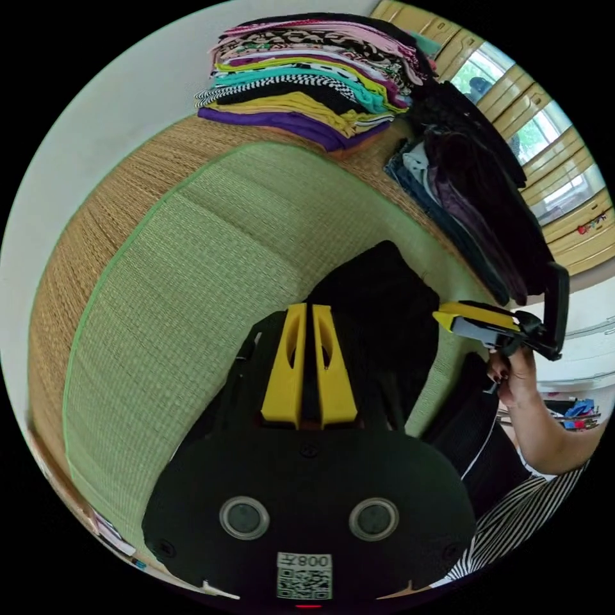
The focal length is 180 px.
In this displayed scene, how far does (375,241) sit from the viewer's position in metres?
0.28

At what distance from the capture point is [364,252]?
274 millimetres

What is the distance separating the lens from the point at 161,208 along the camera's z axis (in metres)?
0.21
